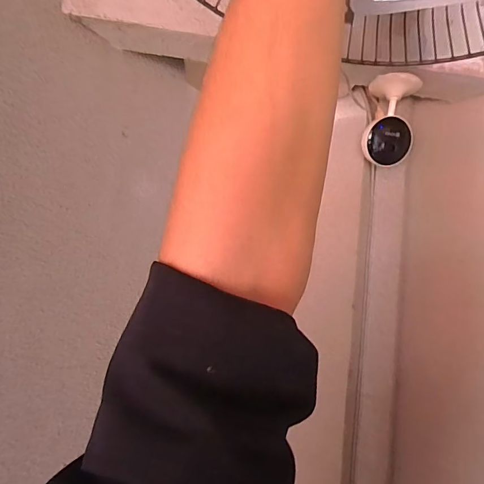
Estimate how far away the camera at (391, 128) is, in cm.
50.4
